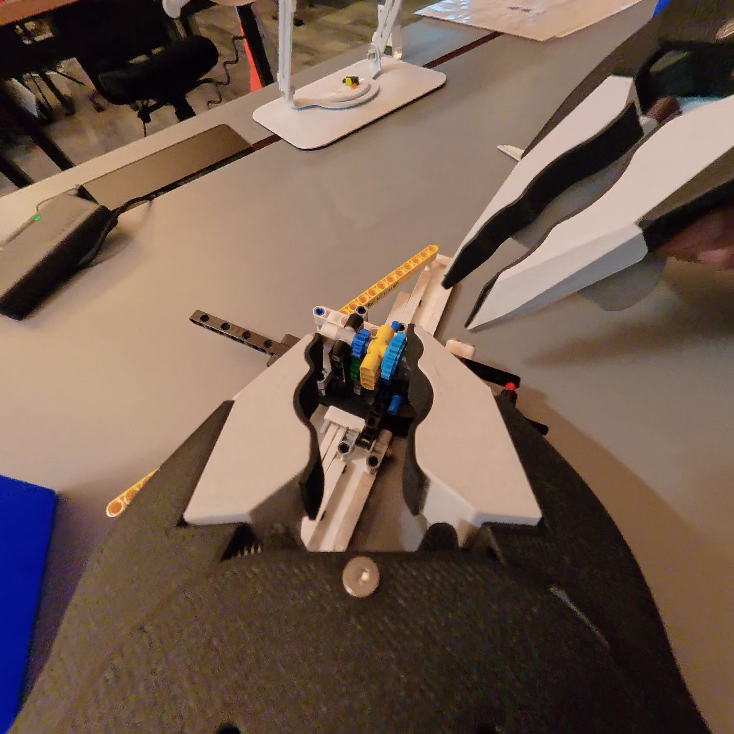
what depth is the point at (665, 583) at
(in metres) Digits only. 0.128
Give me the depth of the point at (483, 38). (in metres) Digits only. 0.454
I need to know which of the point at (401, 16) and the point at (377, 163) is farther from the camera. point at (401, 16)
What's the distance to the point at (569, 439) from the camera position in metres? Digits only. 0.162
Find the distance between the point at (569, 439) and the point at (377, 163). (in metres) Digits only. 0.313
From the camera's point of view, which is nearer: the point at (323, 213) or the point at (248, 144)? point at (323, 213)
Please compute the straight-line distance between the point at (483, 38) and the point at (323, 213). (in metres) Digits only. 0.432
